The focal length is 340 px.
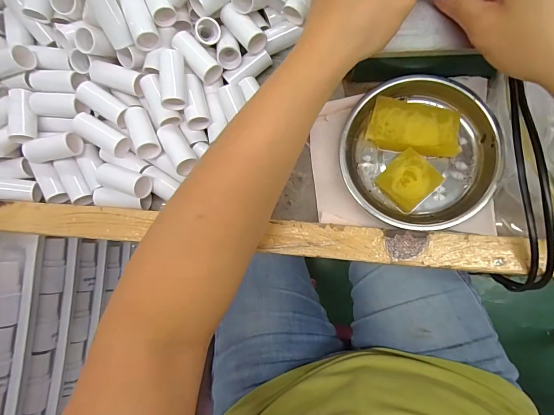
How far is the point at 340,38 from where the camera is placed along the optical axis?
0.683 feet

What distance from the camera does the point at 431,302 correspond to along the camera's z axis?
0.372 meters

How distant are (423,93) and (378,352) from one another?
0.272 m

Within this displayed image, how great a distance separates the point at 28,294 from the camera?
0.330m

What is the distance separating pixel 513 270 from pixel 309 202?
0.559ft

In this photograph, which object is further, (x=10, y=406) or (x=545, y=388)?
(x=545, y=388)

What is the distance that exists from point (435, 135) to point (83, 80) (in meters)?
0.318

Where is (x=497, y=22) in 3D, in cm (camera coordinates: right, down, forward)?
(14.2, -11.9, 21.0)

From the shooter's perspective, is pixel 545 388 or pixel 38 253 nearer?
pixel 38 253

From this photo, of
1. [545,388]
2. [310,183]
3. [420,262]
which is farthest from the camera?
[545,388]

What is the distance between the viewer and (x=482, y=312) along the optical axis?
38.4 centimetres

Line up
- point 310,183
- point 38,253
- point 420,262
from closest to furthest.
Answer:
1. point 420,262
2. point 310,183
3. point 38,253

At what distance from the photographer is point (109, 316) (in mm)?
213

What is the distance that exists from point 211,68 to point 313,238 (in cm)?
17.1

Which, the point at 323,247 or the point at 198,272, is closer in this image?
the point at 198,272

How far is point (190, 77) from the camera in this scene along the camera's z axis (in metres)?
0.304

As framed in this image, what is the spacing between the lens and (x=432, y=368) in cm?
33.7

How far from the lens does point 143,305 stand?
203mm

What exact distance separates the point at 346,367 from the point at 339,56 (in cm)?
29.6

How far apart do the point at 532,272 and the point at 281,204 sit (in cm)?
20.8

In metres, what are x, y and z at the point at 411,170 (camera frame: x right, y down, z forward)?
(0.115, -0.032, 0.283)

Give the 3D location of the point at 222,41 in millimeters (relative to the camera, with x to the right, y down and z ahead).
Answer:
(-48, -148, 305)

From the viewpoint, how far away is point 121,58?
31.5 centimetres
